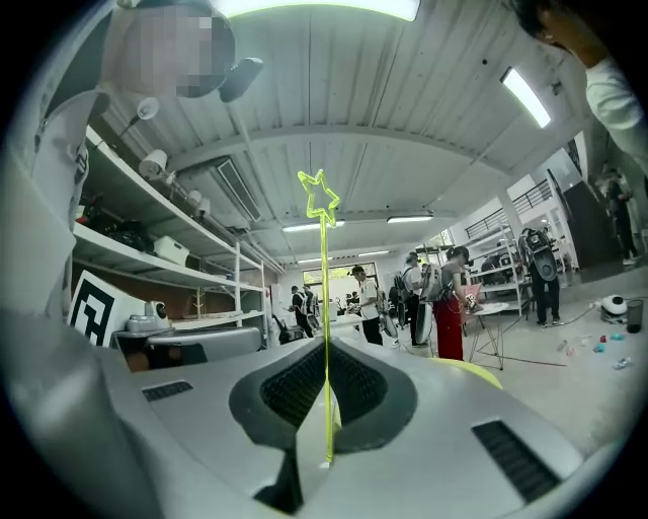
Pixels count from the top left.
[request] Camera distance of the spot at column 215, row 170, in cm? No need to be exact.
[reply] 144 cm
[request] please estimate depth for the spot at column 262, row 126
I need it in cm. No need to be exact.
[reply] 132 cm
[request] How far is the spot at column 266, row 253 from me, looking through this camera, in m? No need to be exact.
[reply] 4.31 m
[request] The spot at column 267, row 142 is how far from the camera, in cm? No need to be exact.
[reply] 137 cm
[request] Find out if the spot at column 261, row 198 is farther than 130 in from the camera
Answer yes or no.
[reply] No
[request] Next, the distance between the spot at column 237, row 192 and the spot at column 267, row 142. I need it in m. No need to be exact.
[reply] 0.85 m
